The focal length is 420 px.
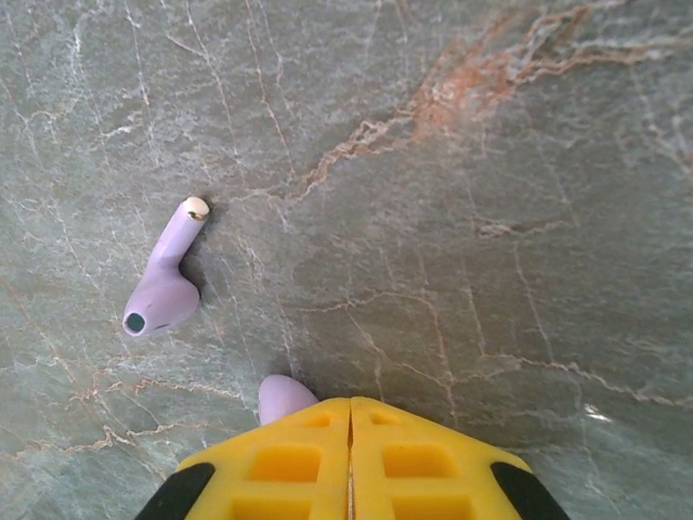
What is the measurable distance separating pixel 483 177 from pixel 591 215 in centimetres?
1.6

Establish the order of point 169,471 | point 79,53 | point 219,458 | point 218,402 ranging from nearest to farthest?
point 219,458, point 79,53, point 218,402, point 169,471

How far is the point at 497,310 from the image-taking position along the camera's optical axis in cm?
7.1

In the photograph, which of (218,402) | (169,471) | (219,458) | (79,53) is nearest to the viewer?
(219,458)

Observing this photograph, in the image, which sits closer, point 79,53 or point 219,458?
point 219,458

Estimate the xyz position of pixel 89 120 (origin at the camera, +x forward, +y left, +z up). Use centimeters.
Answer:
(9.5, 5.9, 3.1)

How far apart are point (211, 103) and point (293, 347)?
0.05 meters

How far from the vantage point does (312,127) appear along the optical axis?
74 millimetres

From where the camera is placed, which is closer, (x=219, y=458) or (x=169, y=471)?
(x=219, y=458)

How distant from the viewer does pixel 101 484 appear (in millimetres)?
160

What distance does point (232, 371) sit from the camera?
0.344 ft

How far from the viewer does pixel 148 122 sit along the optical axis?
88 mm

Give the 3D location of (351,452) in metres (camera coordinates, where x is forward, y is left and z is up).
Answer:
(0.068, 0.000, -0.032)

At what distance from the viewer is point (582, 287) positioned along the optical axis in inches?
2.54

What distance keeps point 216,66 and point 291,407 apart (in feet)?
0.23

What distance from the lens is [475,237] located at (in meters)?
0.07

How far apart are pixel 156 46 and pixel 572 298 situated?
0.09 m

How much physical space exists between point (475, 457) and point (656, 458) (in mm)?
32

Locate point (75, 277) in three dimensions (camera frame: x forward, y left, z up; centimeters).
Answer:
(11.9, 7.8, -0.6)

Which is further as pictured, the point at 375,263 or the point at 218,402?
the point at 218,402

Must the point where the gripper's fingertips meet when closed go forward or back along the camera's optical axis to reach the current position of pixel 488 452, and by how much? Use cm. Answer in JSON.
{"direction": "back", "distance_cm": 2.7}

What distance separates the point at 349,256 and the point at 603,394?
49mm

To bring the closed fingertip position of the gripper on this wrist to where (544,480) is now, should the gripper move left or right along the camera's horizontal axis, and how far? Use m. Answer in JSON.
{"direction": "right", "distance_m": 0.036}

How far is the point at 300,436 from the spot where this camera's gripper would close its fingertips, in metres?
0.02

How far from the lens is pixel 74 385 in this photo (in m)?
0.14

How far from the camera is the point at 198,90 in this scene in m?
0.08

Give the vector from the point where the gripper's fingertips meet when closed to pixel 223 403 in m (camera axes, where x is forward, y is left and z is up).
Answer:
(0.018, 0.034, -0.003)
